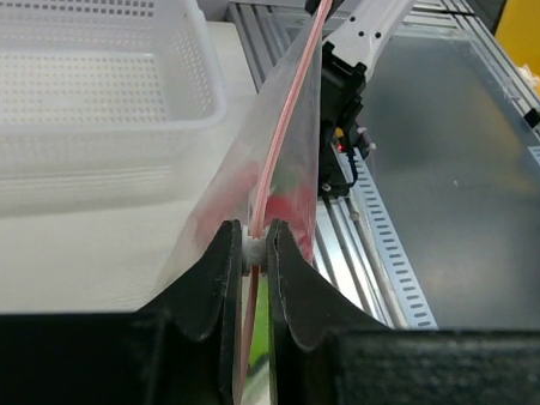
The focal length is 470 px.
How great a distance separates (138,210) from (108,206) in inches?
1.32

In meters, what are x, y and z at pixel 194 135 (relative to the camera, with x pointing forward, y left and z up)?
(0.520, 0.085, 0.075)

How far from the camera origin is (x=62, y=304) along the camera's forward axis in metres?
0.453

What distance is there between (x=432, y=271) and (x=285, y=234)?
1.750 feet

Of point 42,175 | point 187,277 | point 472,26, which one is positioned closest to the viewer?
point 187,277

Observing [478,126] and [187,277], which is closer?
[187,277]

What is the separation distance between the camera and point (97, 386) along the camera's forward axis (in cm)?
3.4

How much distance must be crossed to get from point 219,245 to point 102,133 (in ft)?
1.230

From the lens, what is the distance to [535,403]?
0.103 feet

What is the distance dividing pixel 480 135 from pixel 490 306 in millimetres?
323

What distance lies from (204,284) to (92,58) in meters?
0.632

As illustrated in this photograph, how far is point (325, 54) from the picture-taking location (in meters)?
0.536

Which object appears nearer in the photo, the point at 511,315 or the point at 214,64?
the point at 214,64

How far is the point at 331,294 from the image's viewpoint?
0.296 feet

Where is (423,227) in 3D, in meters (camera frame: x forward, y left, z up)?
(0.651, -0.209, -0.033)

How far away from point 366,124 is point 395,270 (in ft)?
0.819

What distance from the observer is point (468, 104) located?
2.783 ft

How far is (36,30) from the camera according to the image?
0.600 metres

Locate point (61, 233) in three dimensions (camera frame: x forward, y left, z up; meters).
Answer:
(0.491, 0.222, -0.032)

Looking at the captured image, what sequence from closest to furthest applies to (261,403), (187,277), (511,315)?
(187,277)
(261,403)
(511,315)

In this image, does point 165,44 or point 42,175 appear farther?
point 165,44

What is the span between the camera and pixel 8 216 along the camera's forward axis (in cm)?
48.2

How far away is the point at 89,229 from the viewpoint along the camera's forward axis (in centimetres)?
50.3
